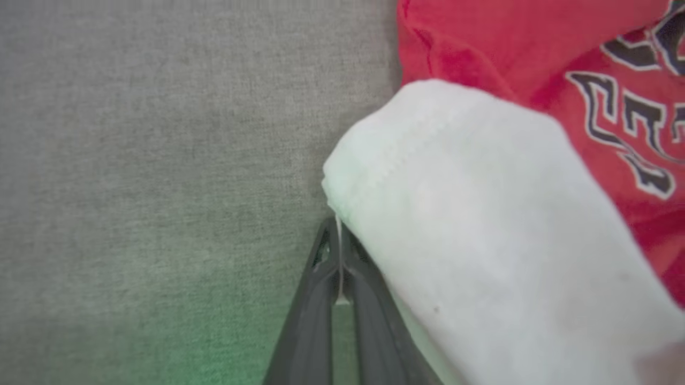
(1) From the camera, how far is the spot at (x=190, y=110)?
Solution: 10.2 cm.
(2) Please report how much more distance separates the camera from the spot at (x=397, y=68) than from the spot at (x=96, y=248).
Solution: 2.7 cm.
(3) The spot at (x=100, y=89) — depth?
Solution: 10.3 cm.
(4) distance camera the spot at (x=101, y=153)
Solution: 9.6 cm.
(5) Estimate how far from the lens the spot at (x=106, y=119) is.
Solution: 9.9 cm.
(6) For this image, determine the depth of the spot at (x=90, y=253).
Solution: 8.7 cm.
